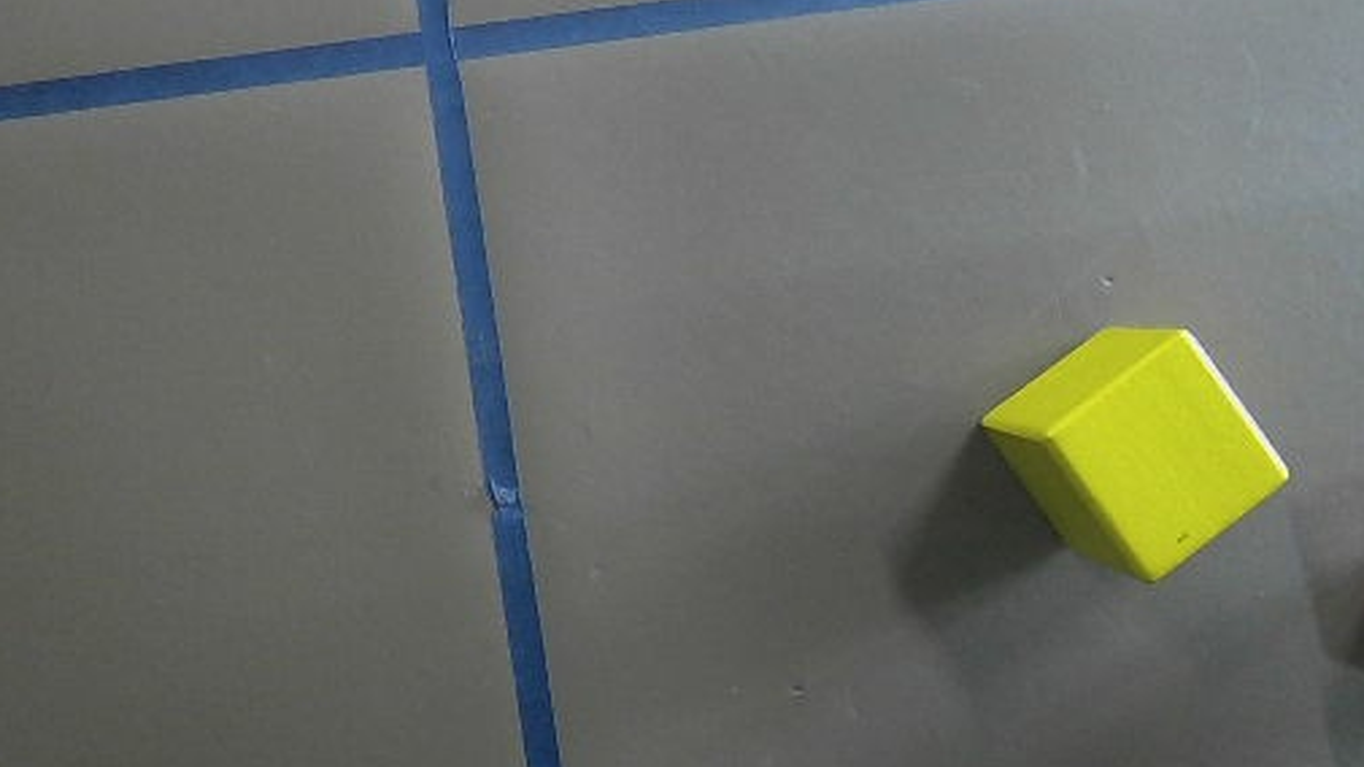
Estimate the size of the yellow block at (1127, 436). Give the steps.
True size ≈ 6.4 cm
Endpoints: (1069, 357), (1206, 544)
Size in pixels = √((1206 - 1069)² + (544 - 357)²) = 232 px
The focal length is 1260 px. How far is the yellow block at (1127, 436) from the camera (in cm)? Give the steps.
Depth = focal length · true size / size in pixels = 1260 · 6.4 / 232 = 34.8 cm
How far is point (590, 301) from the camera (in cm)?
36.6
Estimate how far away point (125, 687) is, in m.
0.355
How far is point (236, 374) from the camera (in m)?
0.358
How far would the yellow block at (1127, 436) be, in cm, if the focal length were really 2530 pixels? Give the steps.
Depth = focal length · true size / size in pixels = 2530 · 6.4 / 232 = 69.8 cm
